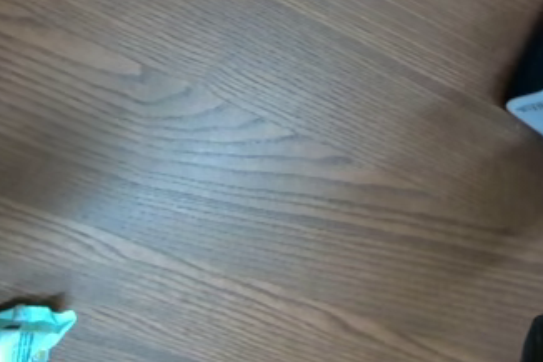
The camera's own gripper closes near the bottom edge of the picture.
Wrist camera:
How far the fingers are from the teal packet near x=9, y=337? [millimeters] Roughly is fine. Return JSON.
Answer: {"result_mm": 292}
